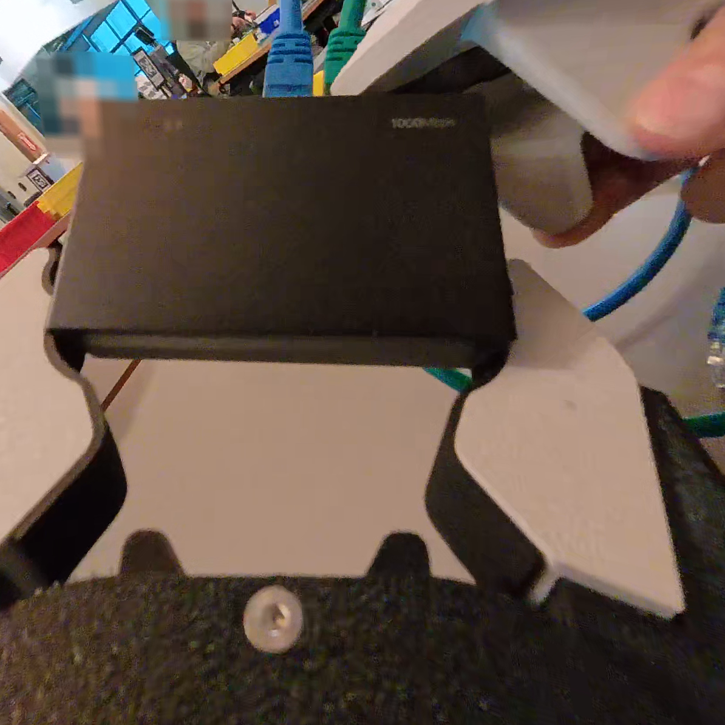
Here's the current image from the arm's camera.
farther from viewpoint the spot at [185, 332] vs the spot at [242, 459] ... the spot at [242, 459]
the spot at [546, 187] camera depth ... 0.140 m
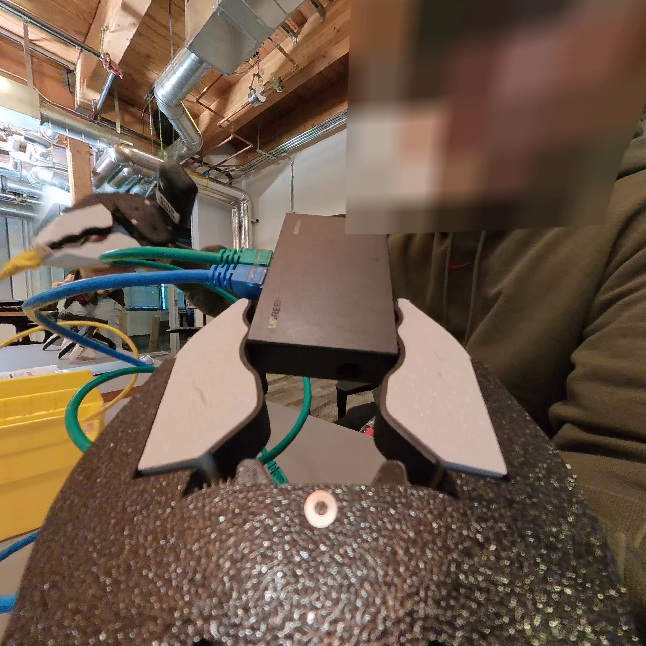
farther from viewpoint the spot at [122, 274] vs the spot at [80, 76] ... the spot at [80, 76]
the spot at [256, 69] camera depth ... 2.866 m
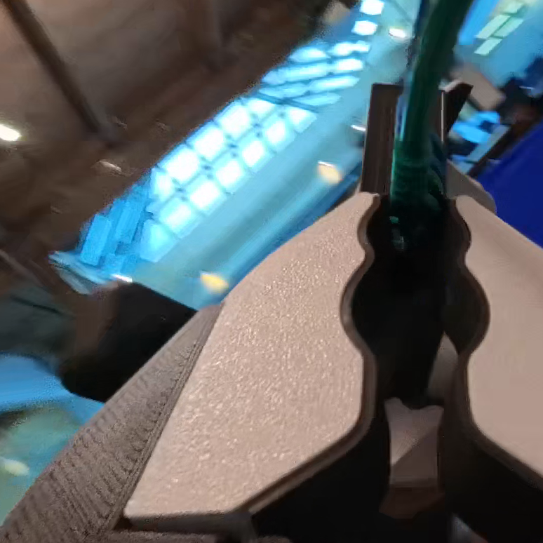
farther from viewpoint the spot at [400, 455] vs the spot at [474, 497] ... the spot at [400, 455]
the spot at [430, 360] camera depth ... 0.152 m
